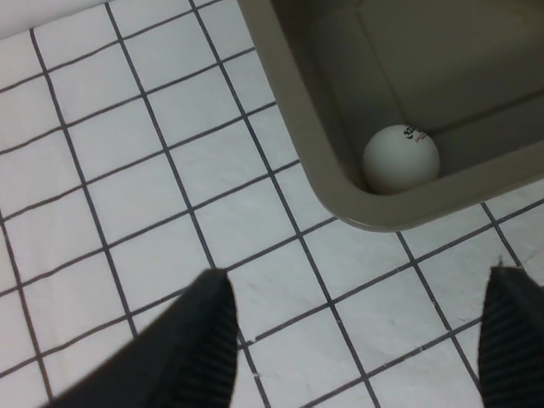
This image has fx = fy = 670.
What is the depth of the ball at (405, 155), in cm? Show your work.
Actual size ~ 4.0 cm
Edges: (363, 170), (434, 146)
Size in the image = sqrt((434 - 363)**2 + (170 - 146)**2) = 75 px
Depth = focal length * actual size / size in the image = 670 * 4.0 / 75 = 35.7 cm
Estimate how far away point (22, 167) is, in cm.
38.0
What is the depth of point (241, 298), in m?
0.347
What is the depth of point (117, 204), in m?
0.369
